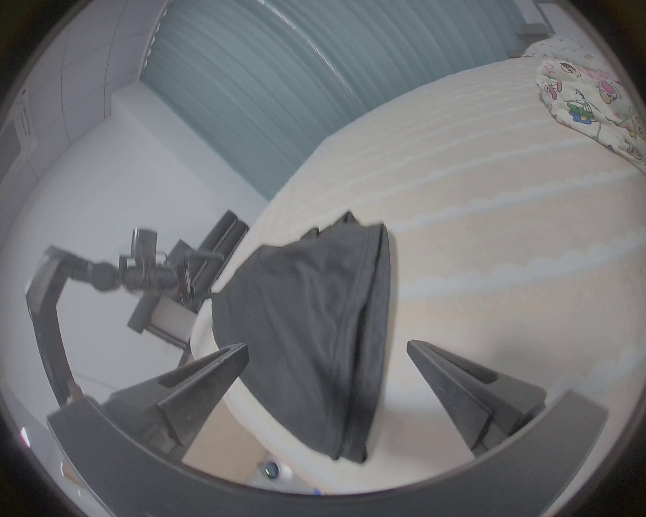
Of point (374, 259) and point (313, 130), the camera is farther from point (313, 130).
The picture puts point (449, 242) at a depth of 129 millimeters.
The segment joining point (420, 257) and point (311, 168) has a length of 706 millimeters.
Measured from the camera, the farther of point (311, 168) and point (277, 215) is point (311, 168).
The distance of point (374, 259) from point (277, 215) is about 473 millimeters.
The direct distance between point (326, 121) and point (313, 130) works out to 162 millimeters.
